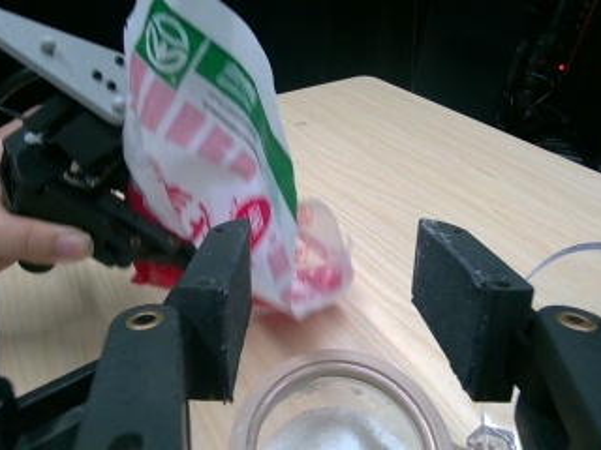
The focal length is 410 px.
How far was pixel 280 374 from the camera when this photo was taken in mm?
163

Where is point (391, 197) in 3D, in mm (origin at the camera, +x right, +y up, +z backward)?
(94, 28, -424)

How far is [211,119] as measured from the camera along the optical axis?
150 mm

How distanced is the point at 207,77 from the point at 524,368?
0.418 feet

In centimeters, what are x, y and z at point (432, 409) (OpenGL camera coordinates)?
(5.0, -6.9, -15.3)

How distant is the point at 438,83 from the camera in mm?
1568

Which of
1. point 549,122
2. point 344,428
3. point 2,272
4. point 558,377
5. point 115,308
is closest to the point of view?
point 558,377

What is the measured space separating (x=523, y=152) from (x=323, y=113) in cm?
26.6

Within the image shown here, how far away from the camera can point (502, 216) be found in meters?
0.40

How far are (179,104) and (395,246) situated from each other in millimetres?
258

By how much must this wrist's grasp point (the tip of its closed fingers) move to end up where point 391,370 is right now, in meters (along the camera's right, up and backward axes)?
(0.029, -0.053, -0.053)

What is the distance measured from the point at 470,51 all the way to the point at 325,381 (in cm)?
157.8

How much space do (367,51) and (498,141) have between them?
43.71 inches

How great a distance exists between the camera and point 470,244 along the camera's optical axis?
86 mm

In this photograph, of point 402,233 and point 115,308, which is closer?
point 115,308

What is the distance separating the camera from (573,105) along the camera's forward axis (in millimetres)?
1711

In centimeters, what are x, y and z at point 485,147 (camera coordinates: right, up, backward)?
(23.4, 9.9, -51.7)

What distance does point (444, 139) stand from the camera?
530 millimetres

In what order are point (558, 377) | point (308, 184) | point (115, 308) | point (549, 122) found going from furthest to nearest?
point (549, 122), point (308, 184), point (115, 308), point (558, 377)

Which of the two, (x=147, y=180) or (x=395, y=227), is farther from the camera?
(x=395, y=227)

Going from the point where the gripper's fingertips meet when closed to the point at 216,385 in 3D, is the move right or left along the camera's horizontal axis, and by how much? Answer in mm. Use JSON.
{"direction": "left", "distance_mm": 23}

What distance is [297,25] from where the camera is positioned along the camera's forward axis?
133.5 centimetres

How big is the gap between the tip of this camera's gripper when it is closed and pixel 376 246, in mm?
259

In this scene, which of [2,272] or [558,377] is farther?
[2,272]

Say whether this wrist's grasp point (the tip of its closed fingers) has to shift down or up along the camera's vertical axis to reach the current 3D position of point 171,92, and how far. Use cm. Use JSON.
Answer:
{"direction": "up", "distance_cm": 5.5}

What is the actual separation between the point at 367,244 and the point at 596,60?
176.9cm

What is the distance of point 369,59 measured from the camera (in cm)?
152.1
